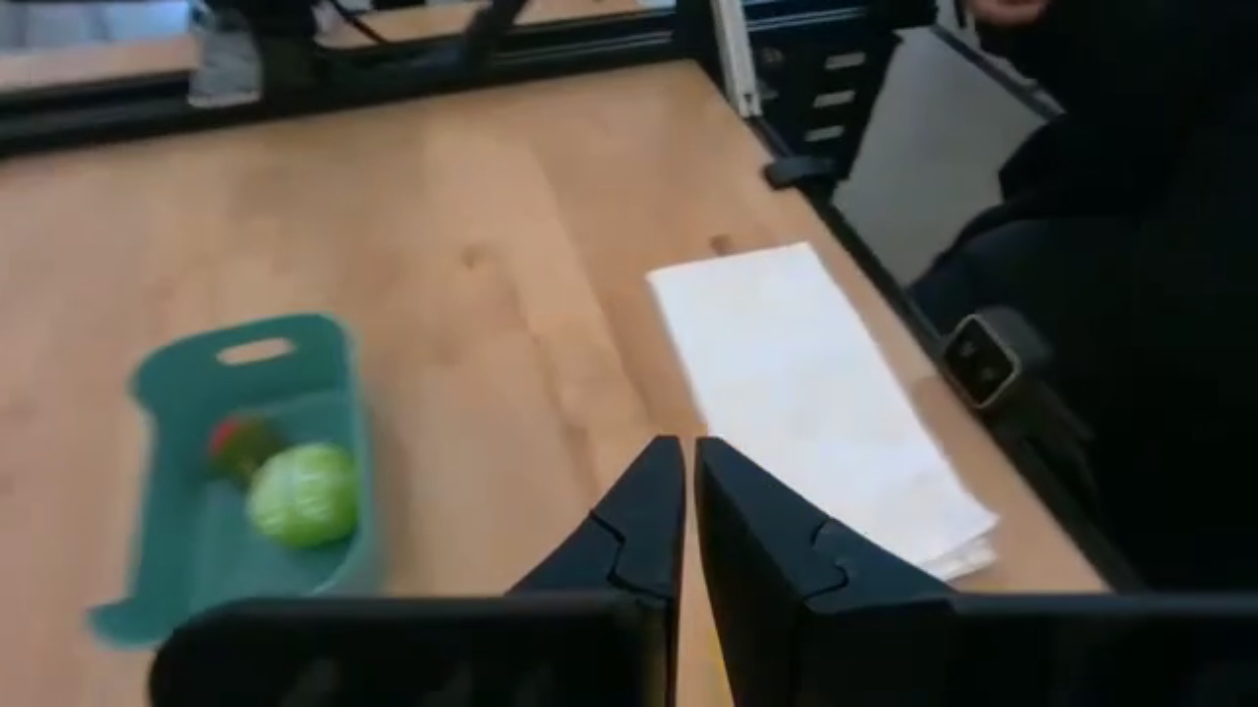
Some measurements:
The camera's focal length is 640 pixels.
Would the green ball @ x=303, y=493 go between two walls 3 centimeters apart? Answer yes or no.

no

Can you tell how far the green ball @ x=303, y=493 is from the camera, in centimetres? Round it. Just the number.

29

